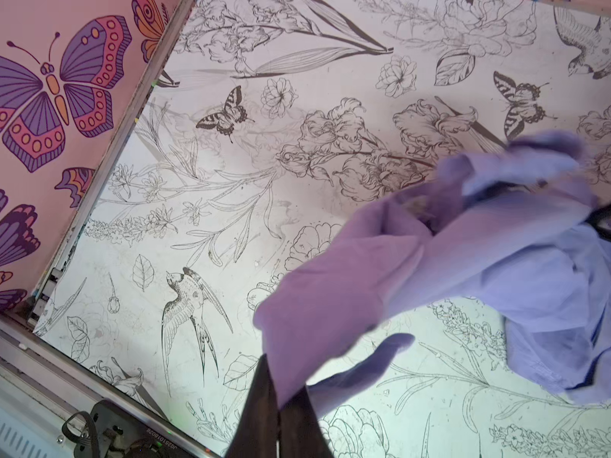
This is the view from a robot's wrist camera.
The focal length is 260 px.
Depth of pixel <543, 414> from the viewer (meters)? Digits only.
0.322
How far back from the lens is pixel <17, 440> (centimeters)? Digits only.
31.3
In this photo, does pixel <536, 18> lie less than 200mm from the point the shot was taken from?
No
